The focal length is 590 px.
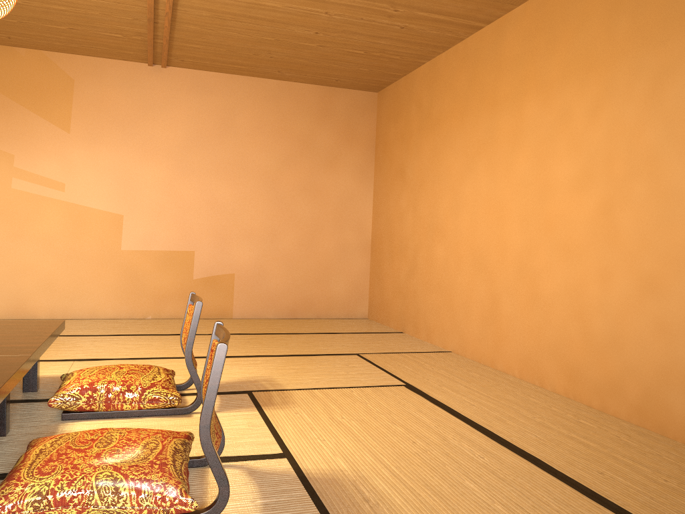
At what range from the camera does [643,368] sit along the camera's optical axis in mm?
2948

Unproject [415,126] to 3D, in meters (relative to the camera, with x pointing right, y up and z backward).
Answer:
(0.69, 1.33, -5.56)

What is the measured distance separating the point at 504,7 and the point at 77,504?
3.90 metres

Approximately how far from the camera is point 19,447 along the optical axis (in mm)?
2322

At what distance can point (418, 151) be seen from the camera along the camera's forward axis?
216 inches

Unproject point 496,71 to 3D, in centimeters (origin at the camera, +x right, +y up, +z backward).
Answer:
(111, 142, -427)

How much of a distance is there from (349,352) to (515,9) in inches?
107

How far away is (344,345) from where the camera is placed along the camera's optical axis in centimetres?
488

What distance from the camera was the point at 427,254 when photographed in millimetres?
5265

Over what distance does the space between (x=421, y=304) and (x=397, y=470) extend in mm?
3162

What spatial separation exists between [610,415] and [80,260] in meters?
4.77

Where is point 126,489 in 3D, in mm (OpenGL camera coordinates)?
(-622, -634, -1705)

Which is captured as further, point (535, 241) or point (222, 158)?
point (222, 158)

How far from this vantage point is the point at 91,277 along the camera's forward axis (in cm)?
573

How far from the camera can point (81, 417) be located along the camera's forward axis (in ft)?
8.84

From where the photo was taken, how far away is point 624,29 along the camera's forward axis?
3120 millimetres

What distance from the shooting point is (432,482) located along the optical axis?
7.05ft

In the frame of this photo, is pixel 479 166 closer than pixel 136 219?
Yes

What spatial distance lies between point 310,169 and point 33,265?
286cm

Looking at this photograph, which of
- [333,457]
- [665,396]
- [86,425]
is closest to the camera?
[333,457]

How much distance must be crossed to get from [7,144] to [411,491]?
511 centimetres

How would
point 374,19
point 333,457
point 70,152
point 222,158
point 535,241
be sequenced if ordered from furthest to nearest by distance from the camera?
point 222,158
point 70,152
point 374,19
point 535,241
point 333,457

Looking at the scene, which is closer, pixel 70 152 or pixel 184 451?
pixel 184 451
